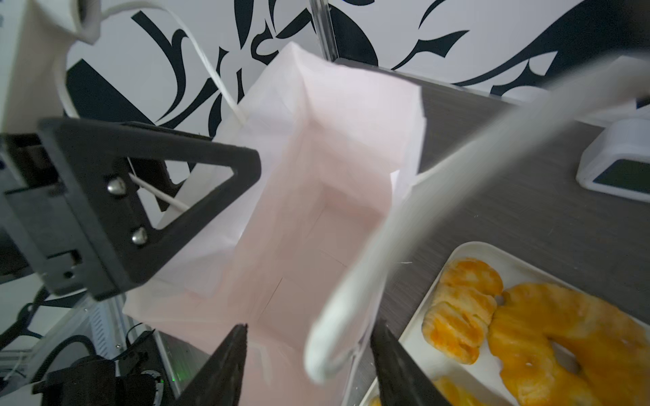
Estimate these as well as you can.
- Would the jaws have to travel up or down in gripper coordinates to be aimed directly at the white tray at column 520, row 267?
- Down.
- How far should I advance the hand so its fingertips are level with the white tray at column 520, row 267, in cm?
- Around 15.9 centimeters.
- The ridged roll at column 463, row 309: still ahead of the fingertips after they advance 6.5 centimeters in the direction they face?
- Yes.
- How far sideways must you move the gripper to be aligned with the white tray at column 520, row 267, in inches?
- Right 10.6 inches.
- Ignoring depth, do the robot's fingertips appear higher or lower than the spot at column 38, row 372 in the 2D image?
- Higher.
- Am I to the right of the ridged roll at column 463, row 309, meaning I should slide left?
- No.
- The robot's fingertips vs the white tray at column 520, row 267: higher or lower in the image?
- Lower.
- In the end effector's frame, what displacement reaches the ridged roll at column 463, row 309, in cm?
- Right 17.6 centimeters; down 12.6 centimeters; forward 11.5 centimeters.
